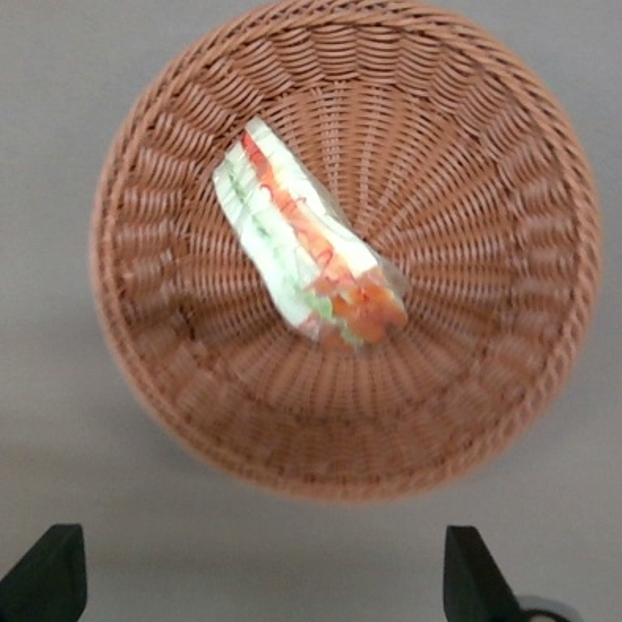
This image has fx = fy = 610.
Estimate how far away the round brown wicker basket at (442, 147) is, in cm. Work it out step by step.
Physical size ≈ 28.7 cm
Edge pixels: (92, 247), (599, 247)
Apparent size = 599 - 92 = 507 px
Depth = focal length * physical size / apparent size = 610 * 28.7 / 507 = 34.5 cm
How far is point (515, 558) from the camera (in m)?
0.452
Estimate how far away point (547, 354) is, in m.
0.363
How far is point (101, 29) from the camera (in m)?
0.374
